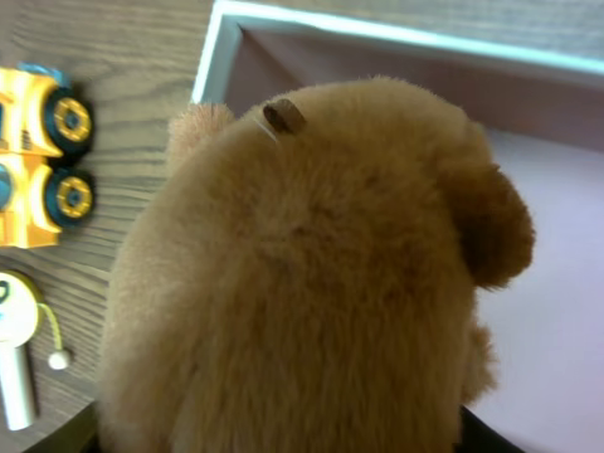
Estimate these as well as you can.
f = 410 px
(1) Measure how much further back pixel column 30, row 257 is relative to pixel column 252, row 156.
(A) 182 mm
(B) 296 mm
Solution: (A) 182 mm
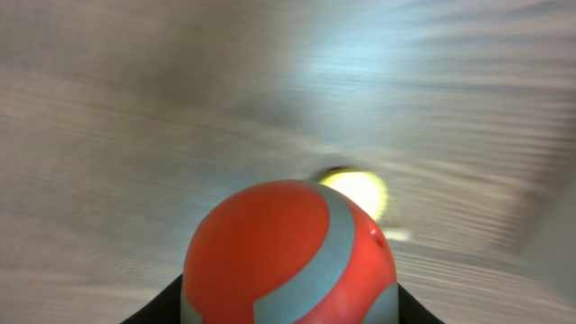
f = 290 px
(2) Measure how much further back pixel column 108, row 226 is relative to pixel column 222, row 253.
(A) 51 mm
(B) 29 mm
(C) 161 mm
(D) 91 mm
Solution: (C) 161 mm
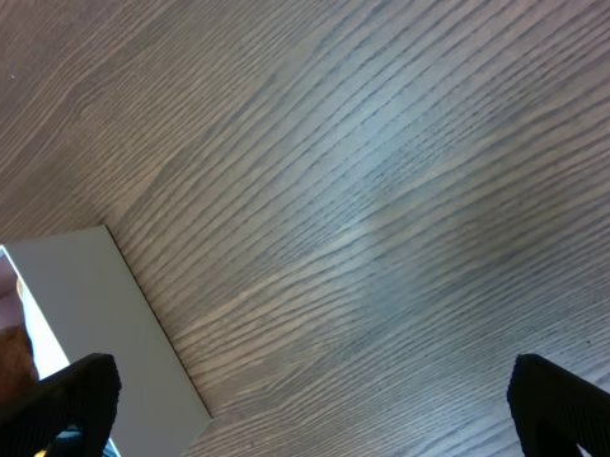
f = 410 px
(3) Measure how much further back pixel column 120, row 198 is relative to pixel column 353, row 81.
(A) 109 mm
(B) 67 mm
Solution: (B) 67 mm
